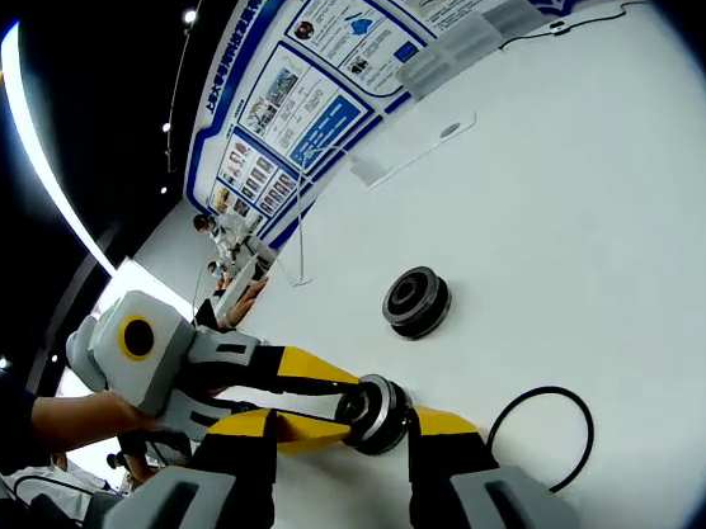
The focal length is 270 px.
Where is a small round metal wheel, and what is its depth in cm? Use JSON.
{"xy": [418, 300], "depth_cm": 14.8}
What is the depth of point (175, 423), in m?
0.129
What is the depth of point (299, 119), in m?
2.139
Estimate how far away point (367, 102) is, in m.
1.806
